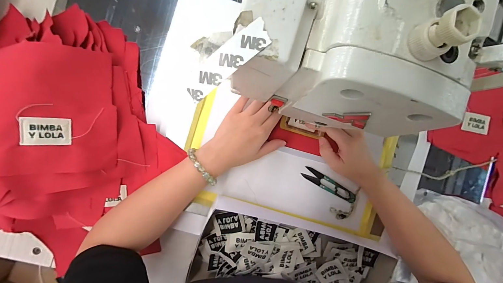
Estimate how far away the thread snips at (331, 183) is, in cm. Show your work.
Edge pixels: (301, 172), (354, 202)
Actual size ≈ 10.6 cm
Size in the image = sqrt((354 - 301)^2 + (202 - 172)^2) = 61 px
Focal length ≈ 220 px
Distance from the camera = focal length * actual size / size in the image = 220 * 10.6 / 61 = 38.2 cm
